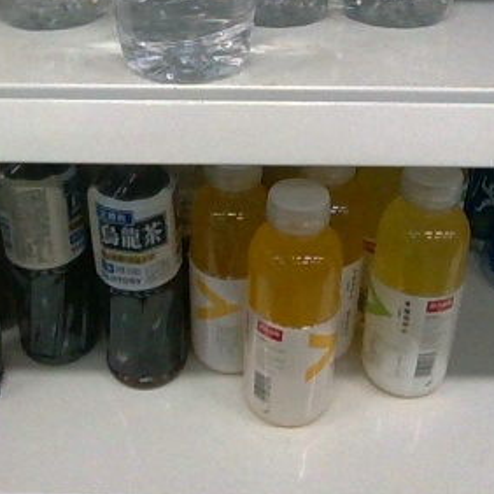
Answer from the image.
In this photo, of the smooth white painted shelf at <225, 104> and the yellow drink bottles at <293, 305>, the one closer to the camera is the smooth white painted shelf.
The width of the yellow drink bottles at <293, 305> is 6.2cm.
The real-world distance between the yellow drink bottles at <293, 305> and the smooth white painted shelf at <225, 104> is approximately 19.5cm.
